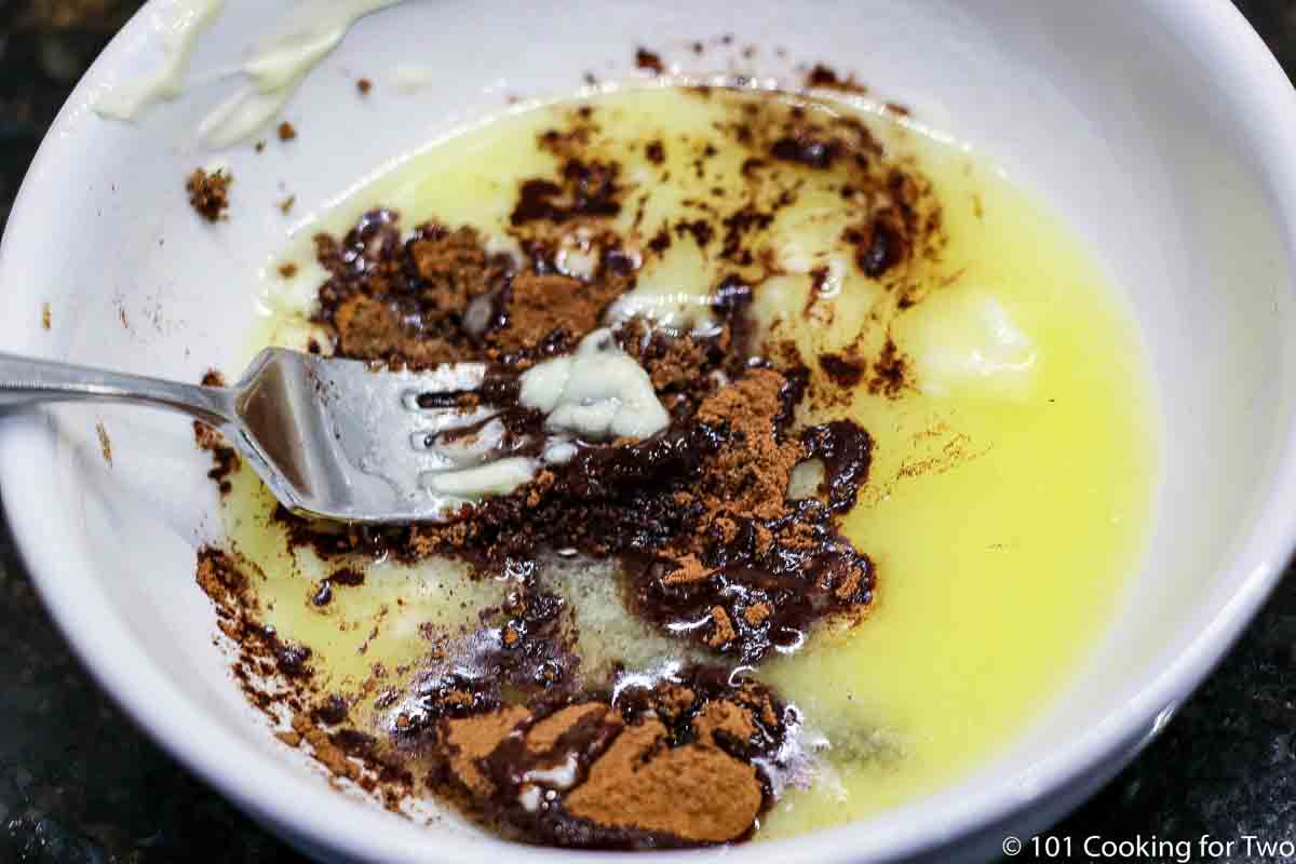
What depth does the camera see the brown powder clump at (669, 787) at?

Somewhere near 28 centimeters.

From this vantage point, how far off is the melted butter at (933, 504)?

Around 32 centimeters.

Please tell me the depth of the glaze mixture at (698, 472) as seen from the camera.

The glaze mixture at (698, 472) sits about 32 centimeters away.

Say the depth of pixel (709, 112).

That's 37 centimeters.

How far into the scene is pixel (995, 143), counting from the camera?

Somewhere near 36 centimeters.

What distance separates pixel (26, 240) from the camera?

30 centimeters from the camera.

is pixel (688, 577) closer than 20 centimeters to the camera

No

